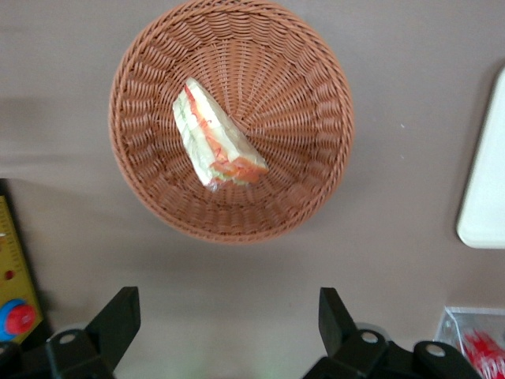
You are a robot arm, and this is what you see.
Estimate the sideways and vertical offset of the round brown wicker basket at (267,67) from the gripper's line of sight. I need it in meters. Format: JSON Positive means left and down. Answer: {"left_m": -0.029, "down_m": -0.170}
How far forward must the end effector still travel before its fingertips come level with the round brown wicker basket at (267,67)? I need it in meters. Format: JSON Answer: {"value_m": 0.247}
